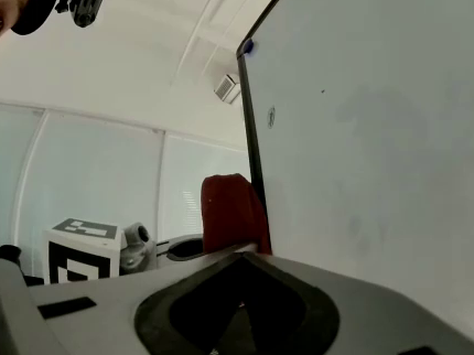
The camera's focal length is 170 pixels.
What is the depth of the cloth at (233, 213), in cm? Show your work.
Actual size ≈ 6.7 cm
Opposite edges: (202, 216), (264, 212)
Size in the image = √((264 - 202)² + (216 - 212)²) = 62 px
Depth = focal length · actual size / size in the image = 170 · 6.7 / 62 = 18.4 cm
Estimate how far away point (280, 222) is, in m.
0.161
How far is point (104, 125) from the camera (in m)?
1.245
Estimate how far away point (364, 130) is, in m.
0.098
